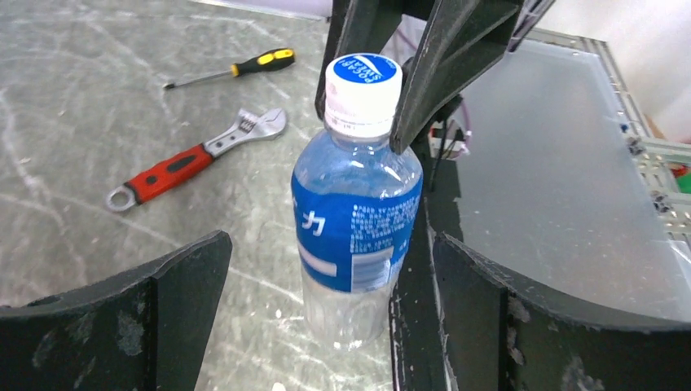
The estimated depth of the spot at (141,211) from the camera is 42 cm.
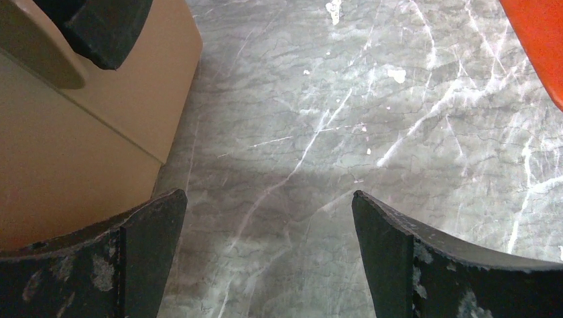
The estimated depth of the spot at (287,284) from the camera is 16 cm.
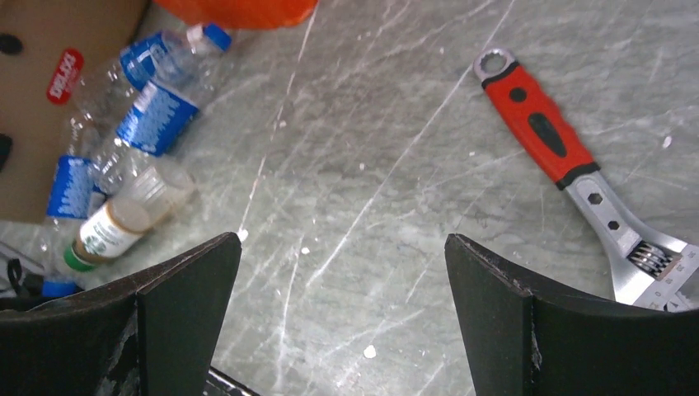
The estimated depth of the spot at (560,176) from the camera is 25 cm.
